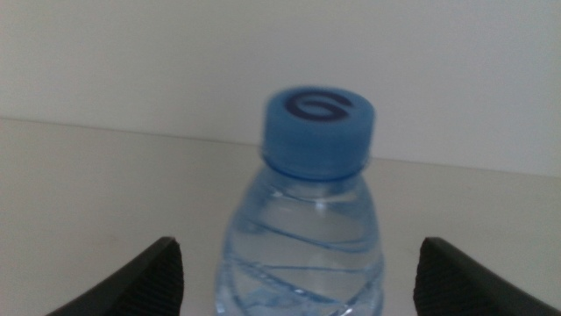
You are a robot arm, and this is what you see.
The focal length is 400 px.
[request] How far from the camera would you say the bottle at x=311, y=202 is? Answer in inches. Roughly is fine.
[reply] Roughly 13 inches.
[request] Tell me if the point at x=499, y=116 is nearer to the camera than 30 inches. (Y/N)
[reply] Y
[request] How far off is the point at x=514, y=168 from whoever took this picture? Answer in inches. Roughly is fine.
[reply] The camera is 15 inches from the point at x=514, y=168.
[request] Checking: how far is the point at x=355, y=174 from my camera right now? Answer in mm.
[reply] It's roughly 363 millimetres from the lens.
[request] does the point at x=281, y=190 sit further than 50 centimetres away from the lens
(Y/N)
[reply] N
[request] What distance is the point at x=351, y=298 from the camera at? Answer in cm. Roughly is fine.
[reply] Its depth is about 25 centimetres.
